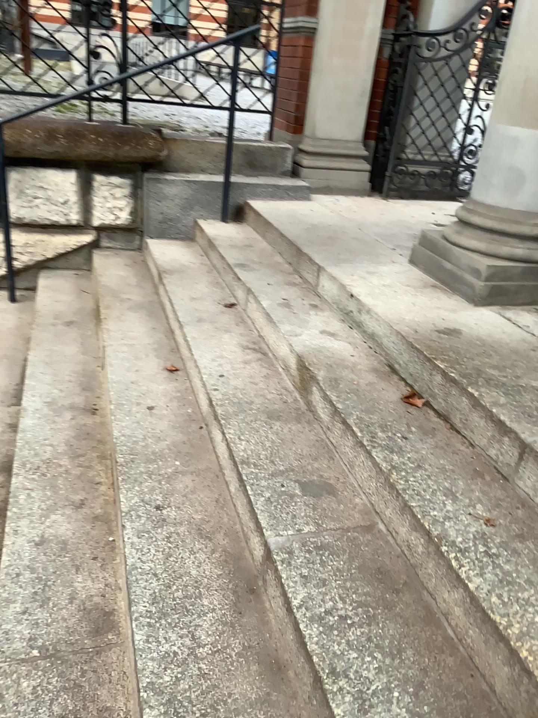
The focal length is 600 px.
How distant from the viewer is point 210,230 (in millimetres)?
3594

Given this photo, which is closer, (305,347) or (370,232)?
(305,347)

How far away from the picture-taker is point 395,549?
4.87ft

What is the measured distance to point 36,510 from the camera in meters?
1.91

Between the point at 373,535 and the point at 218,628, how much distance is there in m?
0.45

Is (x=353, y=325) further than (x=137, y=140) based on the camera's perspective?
No

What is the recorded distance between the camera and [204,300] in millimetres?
2969

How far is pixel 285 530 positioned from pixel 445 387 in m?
0.69

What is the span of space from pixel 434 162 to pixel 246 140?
1.46m

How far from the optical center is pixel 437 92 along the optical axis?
4332mm

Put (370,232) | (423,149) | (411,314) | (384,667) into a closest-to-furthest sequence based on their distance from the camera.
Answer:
1. (384,667)
2. (411,314)
3. (370,232)
4. (423,149)

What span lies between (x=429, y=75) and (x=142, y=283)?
2566 millimetres

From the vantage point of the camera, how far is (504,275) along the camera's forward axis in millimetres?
2342

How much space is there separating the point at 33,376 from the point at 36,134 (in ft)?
5.41

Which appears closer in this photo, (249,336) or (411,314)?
(411,314)

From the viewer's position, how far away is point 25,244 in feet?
12.4

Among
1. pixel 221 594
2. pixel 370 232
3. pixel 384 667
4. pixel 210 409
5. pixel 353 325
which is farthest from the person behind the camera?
pixel 370 232

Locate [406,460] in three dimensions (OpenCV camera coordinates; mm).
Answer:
(377, 296, 1624)

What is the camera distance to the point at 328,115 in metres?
4.20

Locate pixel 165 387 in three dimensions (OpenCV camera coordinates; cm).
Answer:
(-42, 15, 241)

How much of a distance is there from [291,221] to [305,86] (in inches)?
52.9

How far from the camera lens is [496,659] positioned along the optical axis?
1.13 m

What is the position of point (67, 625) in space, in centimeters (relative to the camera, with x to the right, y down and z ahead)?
(-52, 70, 153)
